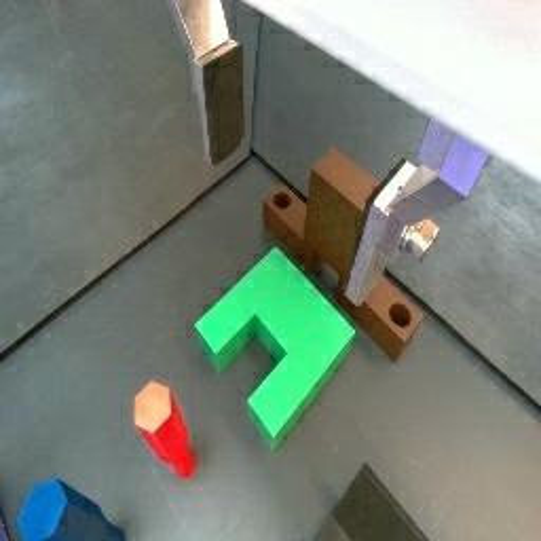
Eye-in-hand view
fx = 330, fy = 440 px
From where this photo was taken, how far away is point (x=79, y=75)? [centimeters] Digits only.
31.2
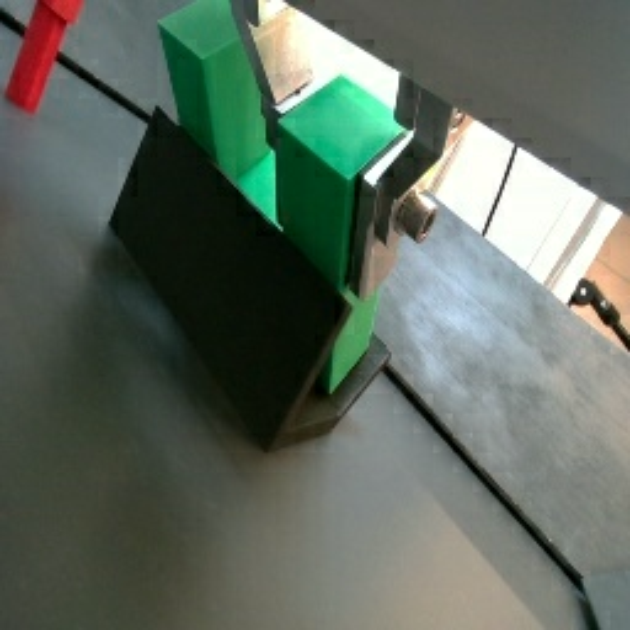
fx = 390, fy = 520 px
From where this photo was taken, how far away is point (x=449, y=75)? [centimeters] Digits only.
6.8
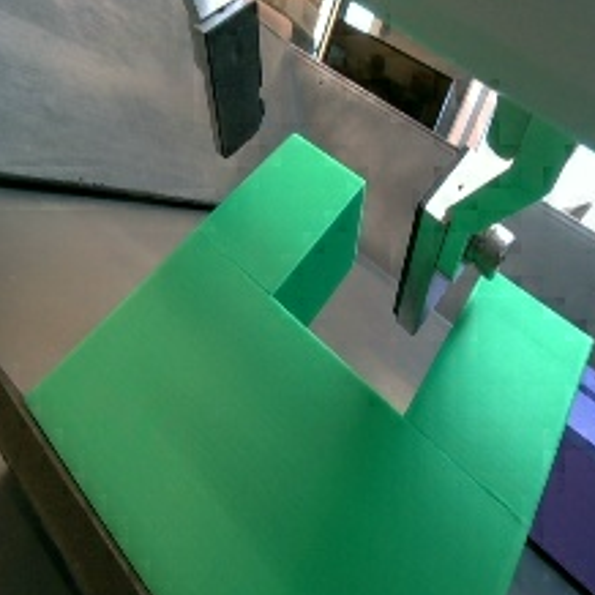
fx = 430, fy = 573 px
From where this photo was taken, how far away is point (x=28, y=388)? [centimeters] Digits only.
14.5
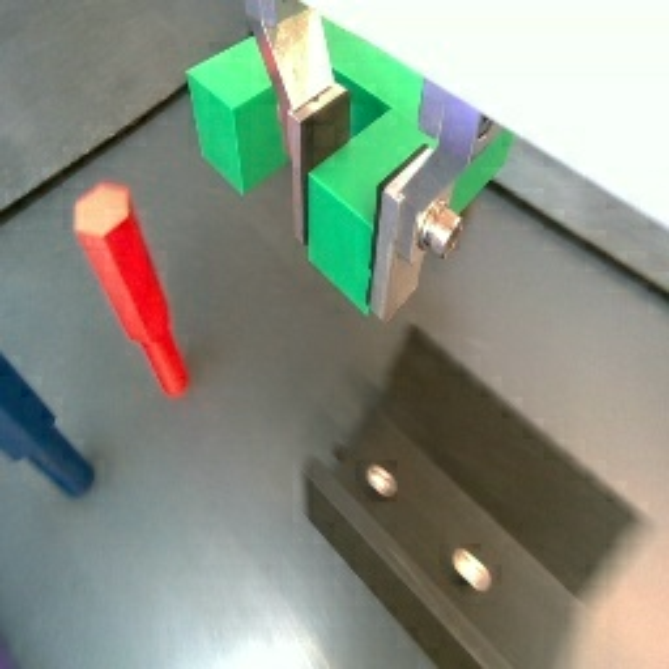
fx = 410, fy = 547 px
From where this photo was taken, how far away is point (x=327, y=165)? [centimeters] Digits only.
14.4
